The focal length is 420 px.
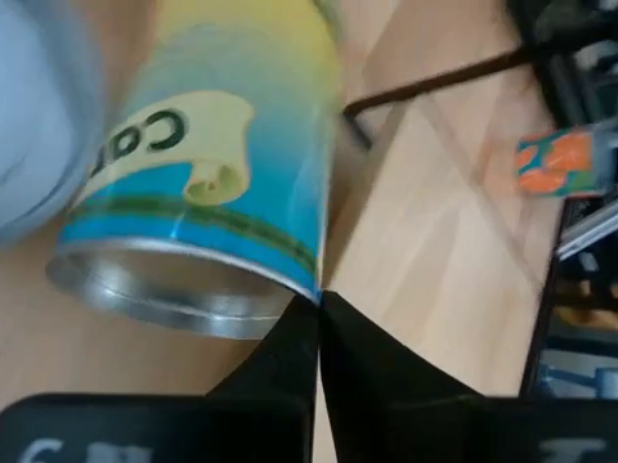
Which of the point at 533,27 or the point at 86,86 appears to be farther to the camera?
the point at 533,27

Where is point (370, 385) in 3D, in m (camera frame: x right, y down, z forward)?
(0.009, 0.023, 0.064)

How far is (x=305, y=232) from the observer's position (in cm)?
10.0

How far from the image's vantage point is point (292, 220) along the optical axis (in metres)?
0.096

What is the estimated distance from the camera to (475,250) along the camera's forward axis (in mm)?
246

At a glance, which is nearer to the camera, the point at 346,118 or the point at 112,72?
the point at 112,72

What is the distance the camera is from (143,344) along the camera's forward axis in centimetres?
15.6

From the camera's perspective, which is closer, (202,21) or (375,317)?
(202,21)

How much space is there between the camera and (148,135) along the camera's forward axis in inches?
3.59

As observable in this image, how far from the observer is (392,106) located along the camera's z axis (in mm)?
209

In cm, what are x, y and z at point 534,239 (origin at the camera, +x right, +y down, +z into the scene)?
(22.8, 0.9, 43.9)

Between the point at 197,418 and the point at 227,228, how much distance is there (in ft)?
0.171

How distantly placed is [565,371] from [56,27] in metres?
1.094

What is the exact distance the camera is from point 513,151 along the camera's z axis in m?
0.405

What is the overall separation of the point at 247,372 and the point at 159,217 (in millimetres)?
36

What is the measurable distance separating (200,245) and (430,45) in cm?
28.6

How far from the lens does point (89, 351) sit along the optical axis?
0.466 ft
